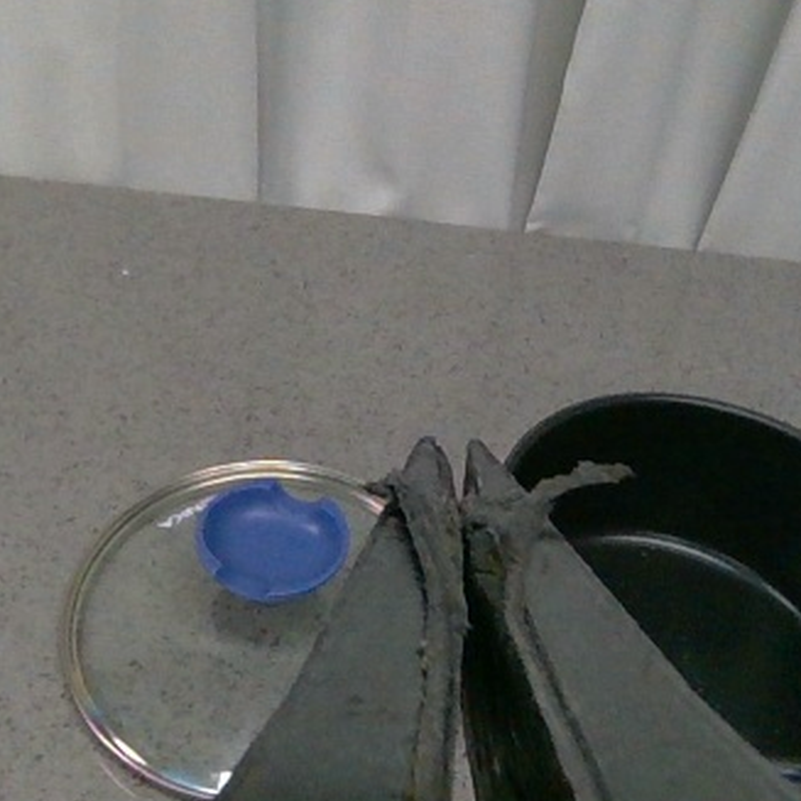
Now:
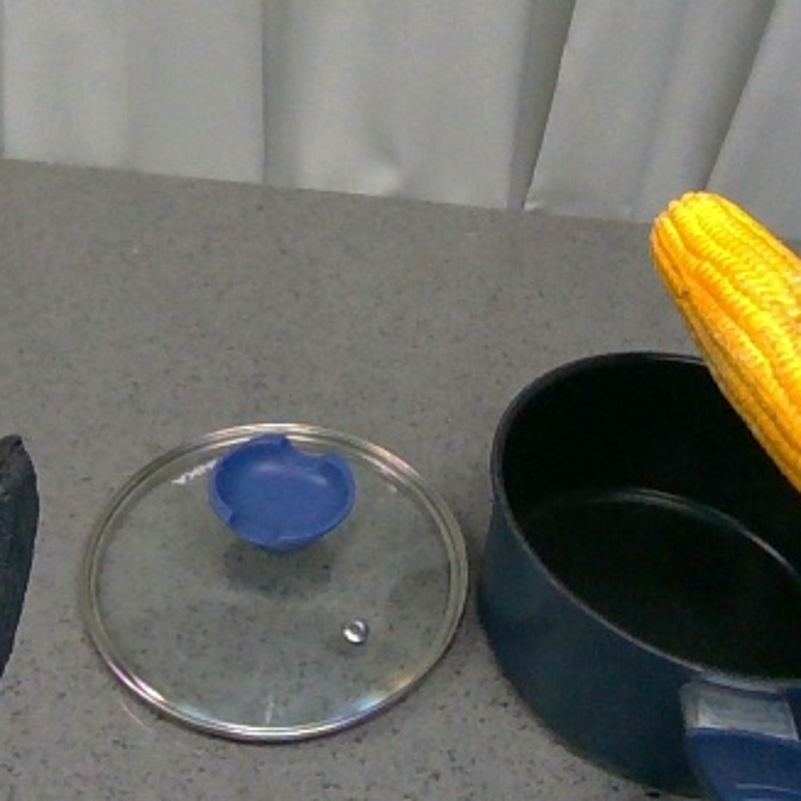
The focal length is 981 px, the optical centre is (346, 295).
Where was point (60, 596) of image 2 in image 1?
[39, 647]
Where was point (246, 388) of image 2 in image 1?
[237, 420]
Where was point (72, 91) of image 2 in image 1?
[61, 106]
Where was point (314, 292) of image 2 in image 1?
[309, 318]
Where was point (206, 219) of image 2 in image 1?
[199, 239]
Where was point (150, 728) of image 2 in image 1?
[132, 794]
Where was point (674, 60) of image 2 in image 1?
[681, 79]
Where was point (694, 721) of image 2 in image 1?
out of view
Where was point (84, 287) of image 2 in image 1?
[71, 311]
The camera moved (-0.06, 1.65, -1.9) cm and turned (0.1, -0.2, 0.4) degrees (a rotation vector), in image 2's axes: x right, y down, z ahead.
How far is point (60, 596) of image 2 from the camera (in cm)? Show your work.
Same point in image 1: (39, 647)
Lens distortion: small
Without the rotation = (39, 647) rotated by (-0.1, 0.2, -0.4) degrees = (45, 651)
Parallax in y = 651 - 596 = 55 px
Pixels from centre = 651 - 295 = 356 px
Depth = (focal length * move down - pixels from centre * move ahead) / parallax = (981 * 1.65 - 356 * (-1.9)) / 55 = (1618.65 - (-676.4)) / 55 = 2295.05 / 55 = 41.7 cm
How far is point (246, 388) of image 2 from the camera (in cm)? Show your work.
Same point in image 1: (237, 420)
Lens distortion: small
Without the rotation = (237, 420) rotated by (-0.1, 0.2, -0.4) degrees = (241, 422)
Parallax in y = 422 - 388 = 34 px
Pixels from centre = 422 - 295 = 127 px
Depth = (focal length * move down - pixels from centre * move ahead) / parallax = (981 * 1.65 - 127 * (-1.9)) / 34 = (1618.65 - (-241.3)) / 34 = 1859.95 / 34 = 54.7 cm
